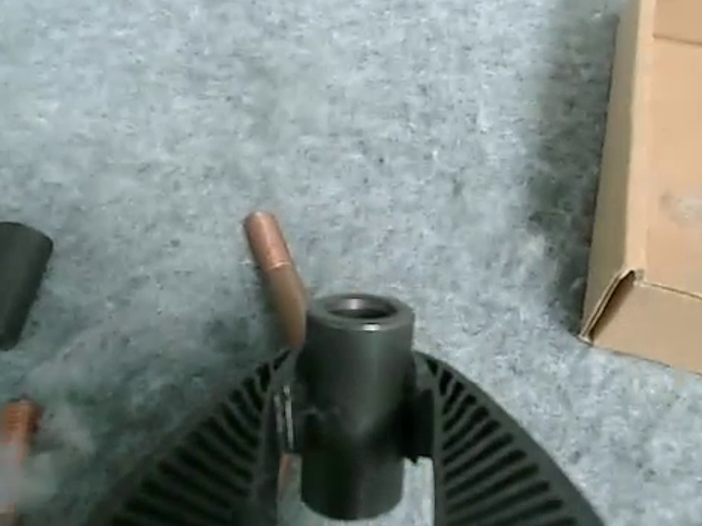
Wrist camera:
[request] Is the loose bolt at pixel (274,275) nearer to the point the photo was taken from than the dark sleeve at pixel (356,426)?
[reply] no
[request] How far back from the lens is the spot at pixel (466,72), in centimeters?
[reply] 25.9 cm
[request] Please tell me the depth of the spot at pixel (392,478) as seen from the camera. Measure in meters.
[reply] 0.122 m
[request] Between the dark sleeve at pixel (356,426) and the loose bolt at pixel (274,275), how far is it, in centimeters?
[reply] 8.9 cm
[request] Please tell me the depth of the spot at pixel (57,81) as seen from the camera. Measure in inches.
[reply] 9.9 in
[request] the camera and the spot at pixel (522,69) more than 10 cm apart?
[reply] yes
